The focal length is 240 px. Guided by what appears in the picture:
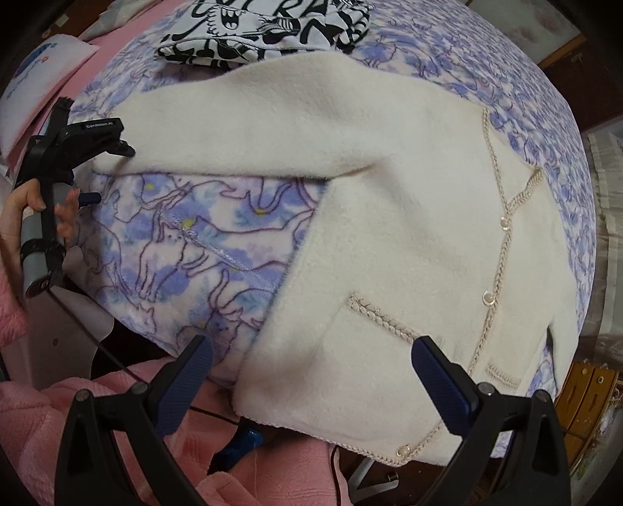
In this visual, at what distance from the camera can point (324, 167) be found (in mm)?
261

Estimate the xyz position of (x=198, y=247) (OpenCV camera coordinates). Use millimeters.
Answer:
(-132, -23, 254)

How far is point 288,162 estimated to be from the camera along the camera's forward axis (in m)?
0.259

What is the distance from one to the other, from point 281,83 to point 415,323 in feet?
1.158

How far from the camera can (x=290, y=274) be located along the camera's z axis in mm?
258

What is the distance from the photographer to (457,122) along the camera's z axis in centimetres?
29.3

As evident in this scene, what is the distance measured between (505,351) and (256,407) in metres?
0.408

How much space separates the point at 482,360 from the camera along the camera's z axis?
0.930 ft

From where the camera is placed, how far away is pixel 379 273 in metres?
0.272

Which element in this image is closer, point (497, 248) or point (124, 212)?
point (124, 212)

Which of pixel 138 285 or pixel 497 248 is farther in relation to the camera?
pixel 497 248

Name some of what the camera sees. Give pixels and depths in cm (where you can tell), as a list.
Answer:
- folded black-and-white printed garment (269, 30)
- plush blanket (187, 249): 25.2 cm
- cream cardigan (389, 217): 27.7 cm

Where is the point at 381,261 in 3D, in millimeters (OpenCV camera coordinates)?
(81, -7, 273)

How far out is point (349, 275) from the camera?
0.267 metres

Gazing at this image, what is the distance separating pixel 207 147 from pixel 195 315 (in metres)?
0.207

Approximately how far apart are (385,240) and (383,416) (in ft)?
0.773

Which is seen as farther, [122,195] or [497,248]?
[497,248]

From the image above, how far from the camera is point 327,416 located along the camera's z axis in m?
0.268
